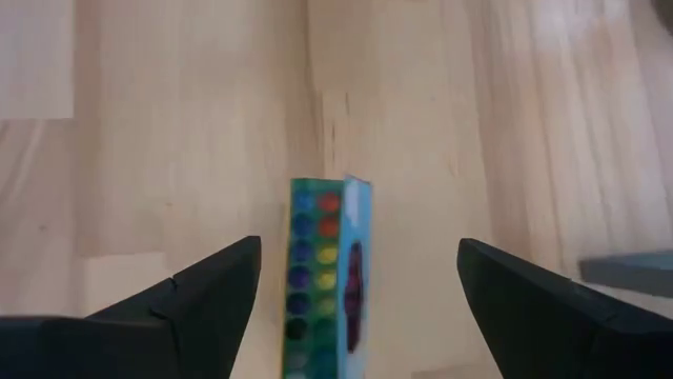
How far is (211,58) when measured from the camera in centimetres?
20.4

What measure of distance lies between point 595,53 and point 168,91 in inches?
11.91

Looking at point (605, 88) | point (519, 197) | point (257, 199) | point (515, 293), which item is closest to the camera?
point (515, 293)

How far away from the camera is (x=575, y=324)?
0.201ft

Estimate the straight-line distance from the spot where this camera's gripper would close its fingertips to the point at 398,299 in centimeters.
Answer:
10.3

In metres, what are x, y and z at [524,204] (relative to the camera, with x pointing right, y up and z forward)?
(0.124, -0.008, 0.218)

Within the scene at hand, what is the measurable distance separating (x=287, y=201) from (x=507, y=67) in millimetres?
181

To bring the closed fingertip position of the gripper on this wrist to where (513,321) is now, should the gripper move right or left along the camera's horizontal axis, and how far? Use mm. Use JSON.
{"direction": "right", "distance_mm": 32}

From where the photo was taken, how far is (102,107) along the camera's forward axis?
19.0 centimetres

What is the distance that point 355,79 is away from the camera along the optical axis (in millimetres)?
218

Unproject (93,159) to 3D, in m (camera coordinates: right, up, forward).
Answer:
(-0.133, 0.018, 0.186)

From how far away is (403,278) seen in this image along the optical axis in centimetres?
20.1

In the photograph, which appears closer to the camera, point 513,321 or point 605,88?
point 513,321

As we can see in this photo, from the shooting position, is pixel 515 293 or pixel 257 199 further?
pixel 257 199

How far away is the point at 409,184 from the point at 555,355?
0.485 ft

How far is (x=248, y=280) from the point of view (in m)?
0.093

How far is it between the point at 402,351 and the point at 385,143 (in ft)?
0.404

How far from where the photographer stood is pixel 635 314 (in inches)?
2.40

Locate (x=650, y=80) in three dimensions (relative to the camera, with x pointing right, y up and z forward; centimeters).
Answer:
(24.3, 8.6, 25.8)

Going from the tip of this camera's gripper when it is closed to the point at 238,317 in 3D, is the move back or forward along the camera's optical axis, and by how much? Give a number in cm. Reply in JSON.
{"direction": "back", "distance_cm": 2.2}

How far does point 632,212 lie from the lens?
0.753ft

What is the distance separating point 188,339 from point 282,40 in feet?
0.636

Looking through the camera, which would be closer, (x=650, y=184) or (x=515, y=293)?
(x=515, y=293)

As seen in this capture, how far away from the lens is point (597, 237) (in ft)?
0.732

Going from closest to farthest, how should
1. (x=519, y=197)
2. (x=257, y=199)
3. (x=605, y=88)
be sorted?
(x=257, y=199) < (x=519, y=197) < (x=605, y=88)

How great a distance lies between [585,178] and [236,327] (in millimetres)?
246

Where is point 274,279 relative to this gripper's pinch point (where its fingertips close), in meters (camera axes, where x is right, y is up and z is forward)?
(-0.043, -0.030, 0.082)
